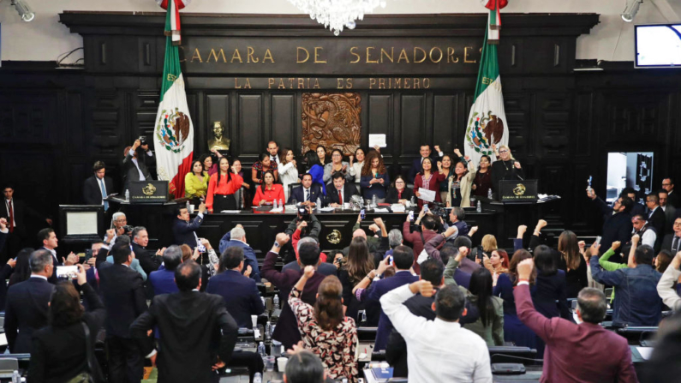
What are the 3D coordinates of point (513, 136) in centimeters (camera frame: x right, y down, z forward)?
(313, -99, 1256)

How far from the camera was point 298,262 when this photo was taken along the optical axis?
5402 millimetres

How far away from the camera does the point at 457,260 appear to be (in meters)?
5.34

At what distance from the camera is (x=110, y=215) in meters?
11.0

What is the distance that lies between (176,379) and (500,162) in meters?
8.05

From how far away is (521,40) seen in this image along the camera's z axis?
12430 mm

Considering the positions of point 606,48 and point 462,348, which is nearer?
point 462,348

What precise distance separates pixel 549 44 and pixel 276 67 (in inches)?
193

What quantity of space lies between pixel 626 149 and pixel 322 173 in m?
5.68

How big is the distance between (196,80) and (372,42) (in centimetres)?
320

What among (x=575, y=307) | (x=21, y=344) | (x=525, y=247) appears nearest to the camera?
(x=21, y=344)

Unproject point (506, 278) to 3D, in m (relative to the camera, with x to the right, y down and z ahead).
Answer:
(1.30, 0.68, 5.43)

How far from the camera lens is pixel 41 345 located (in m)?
3.85

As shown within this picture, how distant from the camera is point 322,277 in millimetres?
5082

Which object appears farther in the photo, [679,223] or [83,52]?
[83,52]

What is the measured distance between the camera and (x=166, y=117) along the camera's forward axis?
11.9 m

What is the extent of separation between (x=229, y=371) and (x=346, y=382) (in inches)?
40.6

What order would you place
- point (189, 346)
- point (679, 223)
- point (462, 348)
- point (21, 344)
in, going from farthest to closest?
point (679, 223)
point (21, 344)
point (189, 346)
point (462, 348)

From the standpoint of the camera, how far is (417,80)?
12.5 metres

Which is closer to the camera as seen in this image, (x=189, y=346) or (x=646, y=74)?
(x=189, y=346)

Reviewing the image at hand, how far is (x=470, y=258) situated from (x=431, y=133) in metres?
6.02

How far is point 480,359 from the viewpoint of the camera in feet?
11.2

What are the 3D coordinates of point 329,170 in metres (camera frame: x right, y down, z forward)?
(-0.19, -0.36, 11.80)
